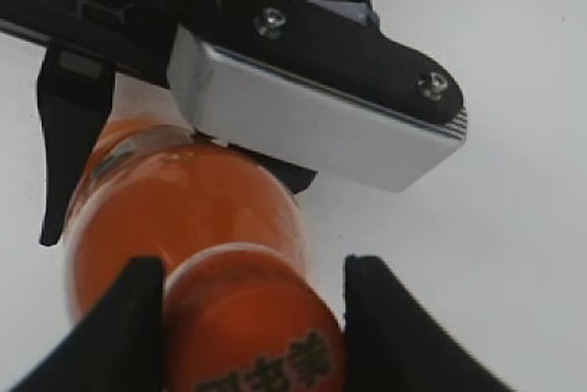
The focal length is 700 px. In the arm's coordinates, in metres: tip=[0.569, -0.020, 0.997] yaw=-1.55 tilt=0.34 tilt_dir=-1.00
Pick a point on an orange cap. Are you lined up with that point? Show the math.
Orange cap: at (252, 371)
Spot straight below the gripper: (256, 312)
Gap right in the picture ≈ -0.004 m
Gap up in the picture ≈ -0.003 m
Picture right, in the arm's axes = (cos(yaw), sin(yaw)) = (cos(-1.55), sin(-1.55)) = (0.021, -1.000)
Picture up, in the arm's axes = (-sin(yaw), cos(yaw)) = (1.000, 0.021)
Move = gap right · picture right + gap up · picture up = -0.004 · (0.021, -1.000) + (-0.003) · (1.000, 0.021) = (-0.003, 0.004) m
New position = tip + move = (0.569, -0.020) + (-0.003, 0.004) = (0.566, -0.016) m
Length of the move = √((-0.003)² + 0.004²) = 0.005 m
Lined up (within 0.02 m)? 0.005 < 0.02, so yes
